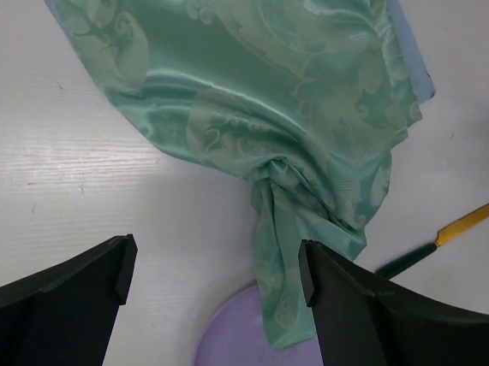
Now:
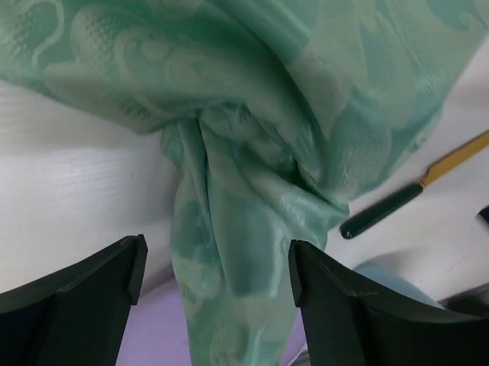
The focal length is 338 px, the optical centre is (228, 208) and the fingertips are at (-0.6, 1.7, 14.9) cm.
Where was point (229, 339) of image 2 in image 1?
[287, 303]
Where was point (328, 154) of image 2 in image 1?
[332, 188]
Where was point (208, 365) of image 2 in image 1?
[274, 323]
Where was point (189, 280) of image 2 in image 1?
[264, 275]
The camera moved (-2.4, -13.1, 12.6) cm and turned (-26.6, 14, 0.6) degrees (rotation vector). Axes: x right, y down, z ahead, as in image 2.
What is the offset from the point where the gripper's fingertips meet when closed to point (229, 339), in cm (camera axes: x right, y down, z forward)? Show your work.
In image 1: (287, 303)
Lens distortion: small
With the camera's turn undone = (287, 303) rotated by (26.6, -14, -0.6) degrees = (202, 142)
Parallax in y = 142 - 339 = -197 px
Pixels from centre = 142 - 208 = -66 px
Depth = (focal length * move down - pixels from centre * move ahead) / parallax = (338 * (-13.1) - (-66) * 12.6) / (-197) = (-4427.8 - (-831.6)) / (-197) = -3596.2 / (-197) = 18.3 cm
Right of the camera = (x - centre x) * depth / focal length = (229 - 228) * 18.3 / 338 = 0.1 cm
Down from the camera = (y - centre y) * depth / focal length = (339 - 208) * 18.3 / 338 = 7.1 cm
From the fingertips = (right, down, depth) - fingertips = (0.1, 7.1, 18.3) - (-0.6, 1.7, 14.9) = (0.7, 5.4, 3.4) cm
If I closed now, would that point be between the fingertips? no
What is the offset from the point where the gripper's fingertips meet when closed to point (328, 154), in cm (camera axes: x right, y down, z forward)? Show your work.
In image 1: (332, 188)
Lens distortion: small
With the camera's turn undone = (332, 188) rotated by (26.6, -14, -0.6) degrees = (252, 17)
Parallax in y = 17 - 154 = -137 px
Pixels from centre = 17 - 208 = -191 px
Depth = (focal length * move down - pixels from centre * move ahead) / parallax = (338 * (-13.1) - (-191) * 12.6) / (-137) = (-4427.8 - (-2406.6)) / (-137) = -2021.2 / (-137) = 14.8 cm
Right of the camera = (x - centre x) * depth / focal length = (328 - 228) * 14.8 / 338 = 4.4 cm
Down from the camera = (y - centre y) * depth / focal length = (154 - 208) * 14.8 / 338 = -2.4 cm
From the fingertips = (right, down, depth) - fingertips = (4.4, -2.4, 14.8) - (-0.6, 1.7, 14.9) = (5.0, -4.1, -0.1) cm
If I closed now, would that point be between the fingertips? no
